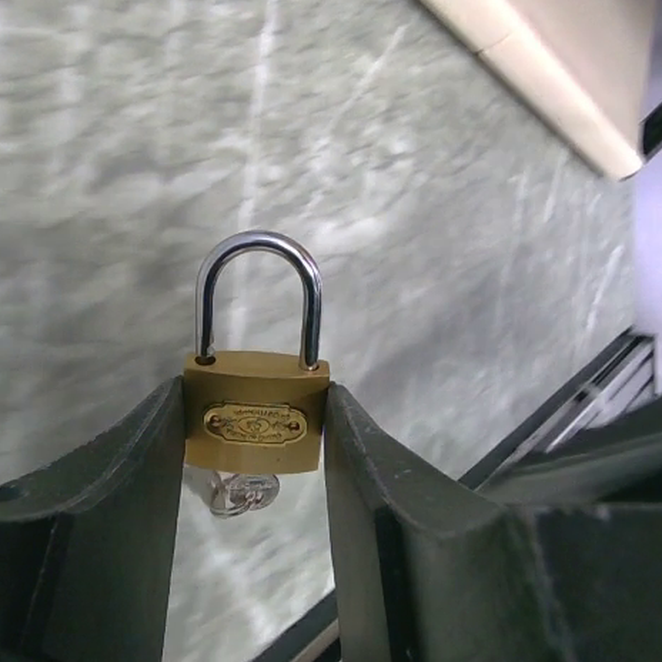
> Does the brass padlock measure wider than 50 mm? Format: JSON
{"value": false}
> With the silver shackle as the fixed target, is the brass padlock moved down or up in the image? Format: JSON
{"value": "up"}
